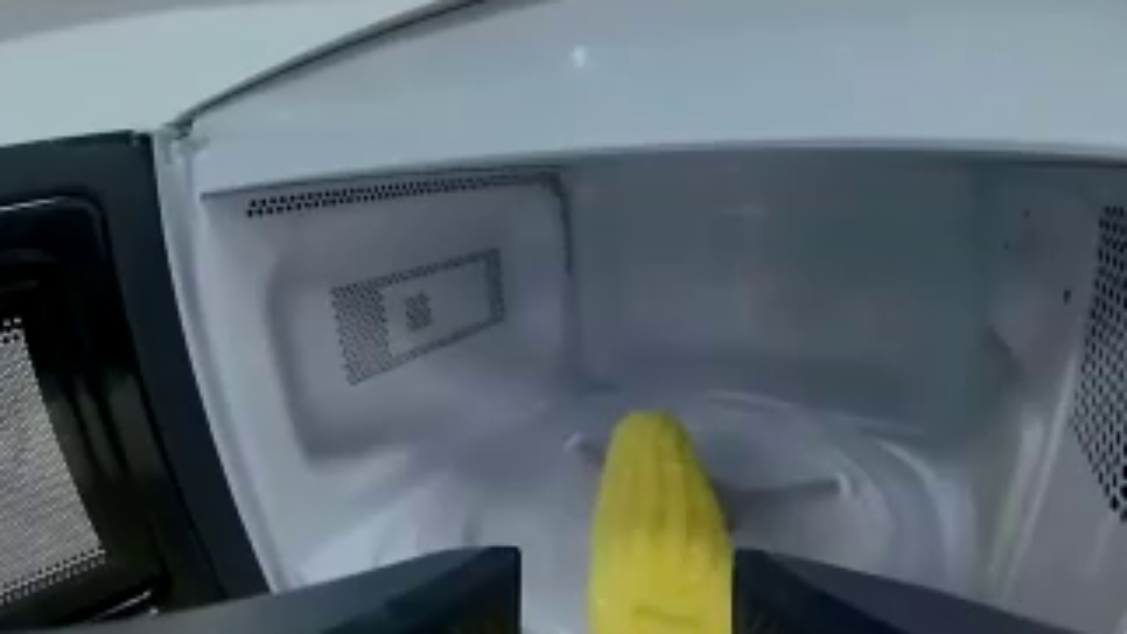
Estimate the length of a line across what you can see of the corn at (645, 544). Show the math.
True size ≈ 4.6 cm
Edges: (589, 544), (729, 544)
Size in pixels = 729 − 589 = 140 px
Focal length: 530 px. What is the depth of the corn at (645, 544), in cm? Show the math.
Distance = focal length × true size ÷ size in pixels = 530 × 4.6 ÷ 140 = 17.4 cm
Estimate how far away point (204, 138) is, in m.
0.160
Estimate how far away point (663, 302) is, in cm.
40.1
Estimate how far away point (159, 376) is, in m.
0.172
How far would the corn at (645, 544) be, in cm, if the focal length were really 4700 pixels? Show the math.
Distance = focal length × true size ÷ size in pixels = 4700 × 4.6 ÷ 140 = 154.4 cm
